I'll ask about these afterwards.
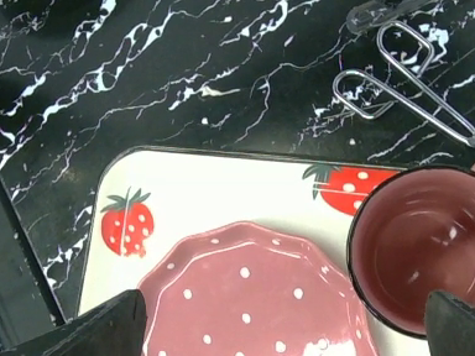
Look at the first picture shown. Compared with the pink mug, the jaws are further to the left in the image.
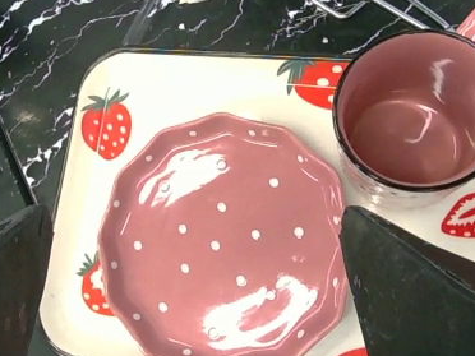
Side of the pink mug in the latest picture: right.
